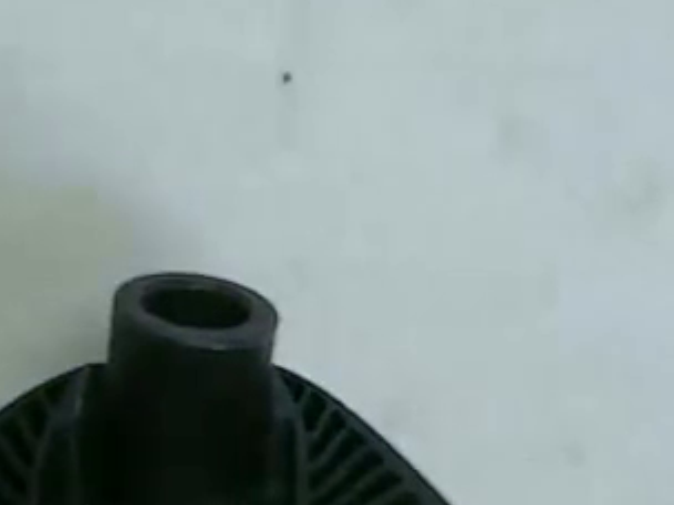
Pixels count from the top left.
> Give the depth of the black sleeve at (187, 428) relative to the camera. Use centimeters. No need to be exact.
I'd say 11 cm.
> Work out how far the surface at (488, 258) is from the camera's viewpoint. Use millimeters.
134 mm or so.
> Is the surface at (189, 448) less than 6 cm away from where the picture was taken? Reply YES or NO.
NO
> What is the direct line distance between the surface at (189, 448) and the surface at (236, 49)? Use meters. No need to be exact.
Approximately 0.05 m.
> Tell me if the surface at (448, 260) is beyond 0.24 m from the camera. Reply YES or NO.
NO
